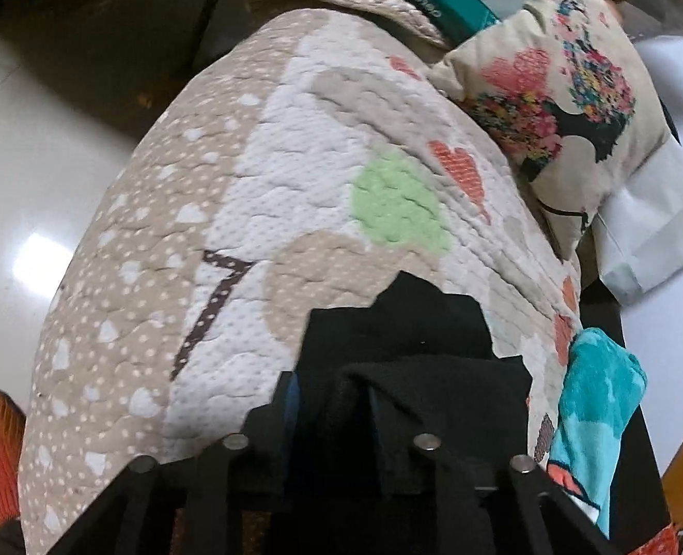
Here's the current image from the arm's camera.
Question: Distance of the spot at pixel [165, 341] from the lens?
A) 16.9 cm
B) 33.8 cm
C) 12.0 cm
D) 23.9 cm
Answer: C) 12.0 cm

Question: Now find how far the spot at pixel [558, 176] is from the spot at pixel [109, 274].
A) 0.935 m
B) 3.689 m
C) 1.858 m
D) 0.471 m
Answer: D) 0.471 m

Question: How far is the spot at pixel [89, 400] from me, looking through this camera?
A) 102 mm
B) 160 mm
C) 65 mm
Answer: A) 102 mm

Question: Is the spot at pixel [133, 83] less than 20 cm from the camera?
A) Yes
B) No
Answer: B) No

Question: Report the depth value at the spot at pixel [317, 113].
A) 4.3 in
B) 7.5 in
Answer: B) 7.5 in

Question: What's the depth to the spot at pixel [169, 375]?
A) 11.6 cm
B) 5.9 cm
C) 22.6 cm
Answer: A) 11.6 cm

